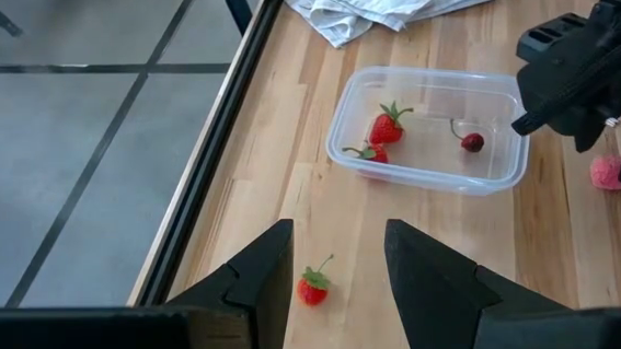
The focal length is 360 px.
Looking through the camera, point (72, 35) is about ninety-seven inches away.
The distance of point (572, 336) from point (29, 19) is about one hundred forty-five inches.
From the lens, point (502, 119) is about fourteen inches away.
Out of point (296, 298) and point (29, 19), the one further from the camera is point (29, 19).
